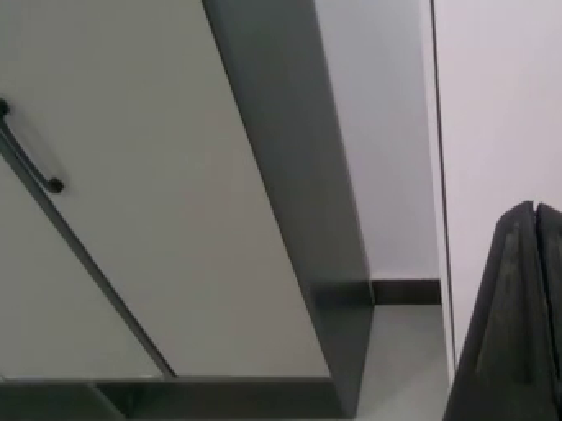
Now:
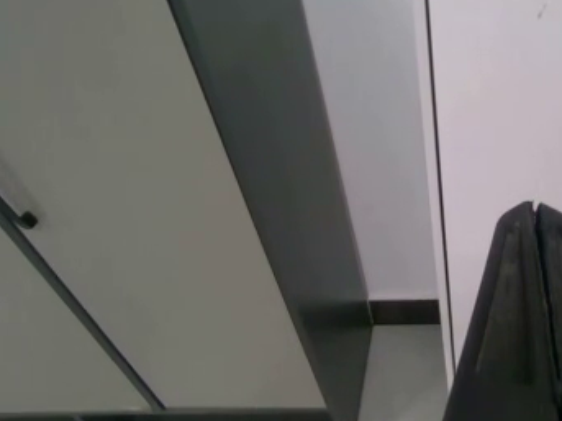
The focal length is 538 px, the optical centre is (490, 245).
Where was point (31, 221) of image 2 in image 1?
[58, 187]
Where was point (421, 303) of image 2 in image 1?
[422, 283]
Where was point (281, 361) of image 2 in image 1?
[288, 329]
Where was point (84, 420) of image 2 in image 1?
[98, 387]
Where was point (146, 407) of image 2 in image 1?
[159, 375]
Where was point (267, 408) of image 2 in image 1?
[274, 378]
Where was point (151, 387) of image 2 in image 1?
[164, 355]
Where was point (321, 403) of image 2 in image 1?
[327, 373]
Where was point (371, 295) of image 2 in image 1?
[373, 275]
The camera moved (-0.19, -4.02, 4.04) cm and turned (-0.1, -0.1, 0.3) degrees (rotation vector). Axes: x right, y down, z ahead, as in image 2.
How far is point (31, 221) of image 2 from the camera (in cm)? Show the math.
Match in image 1: (58, 187)
Lens distortion: small
Without the rotation = (58, 187) rotated by (0.1, 0.1, -0.3) degrees = (59, 188)
Shift in y = 188 - 221 = -33 px
Pixels from centre = 188 - 245 = -57 px
Depth = (focal length * move down - pixels from centre * move ahead) / shift = (538 * (-4.02) - (-57) * 4.04) / (-33) = (-2162.76 - (-230.28)) / (-33) = -1932.48 / (-33) = 58.6 cm
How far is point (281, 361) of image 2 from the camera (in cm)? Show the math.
Match in image 1: (288, 329)
Lens distortion: small
Without the rotation = (288, 329) rotated by (0.1, 0.1, -0.3) degrees = (290, 329)
Shift in y = 329 - 361 = -32 px
Pixels from centre = 329 - 245 = 84 px
Depth = (focal length * move down - pixels from centre * move ahead) / shift = (538 * (-4.02) - 84 * 4.04) / (-32) = (-2162.76 - 339.36) / (-32) = -2502.12 / (-32) = 78.2 cm
